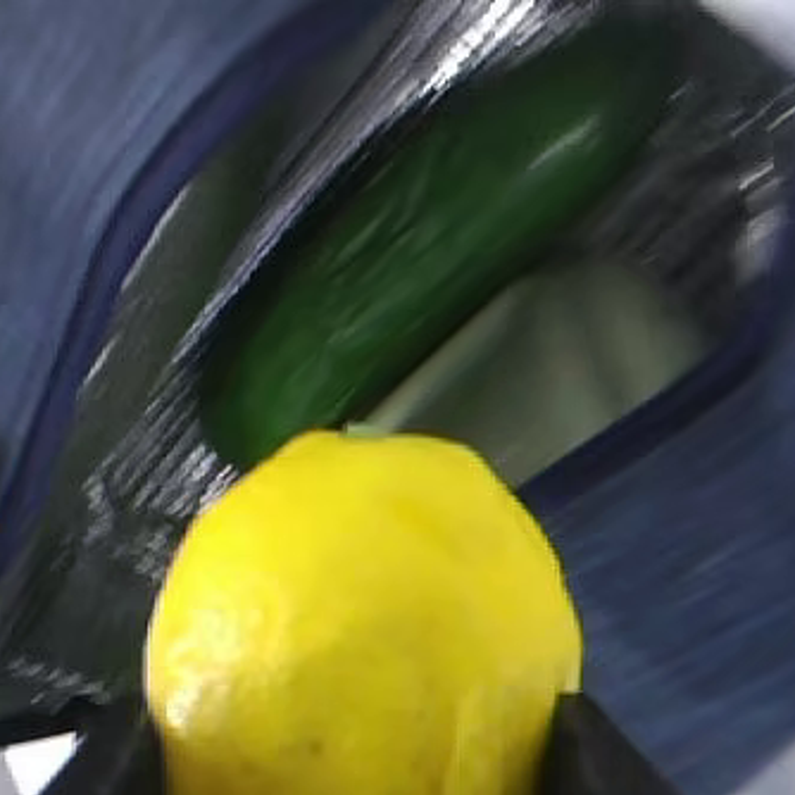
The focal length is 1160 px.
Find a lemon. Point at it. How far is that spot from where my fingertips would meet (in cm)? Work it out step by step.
Where the fingertips would meet: at (348, 772), depth ≈ 12.1 cm
Lemon: at (367, 641), depth ≈ 10.8 cm
Forward = object depth - fingertip depth = 10.8 - 12.1 = -1.3 cm
Right of the fingertips ≈ 0.2 cm
Down from the fingertips ≈ -1.5 cm
Total distance = √(forward² + right² + down²) = √((-1.3)² + 0.2² + (-1.5)²) = 2.0 cm
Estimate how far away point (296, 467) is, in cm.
12.2
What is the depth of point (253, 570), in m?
0.114
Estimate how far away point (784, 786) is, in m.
0.274
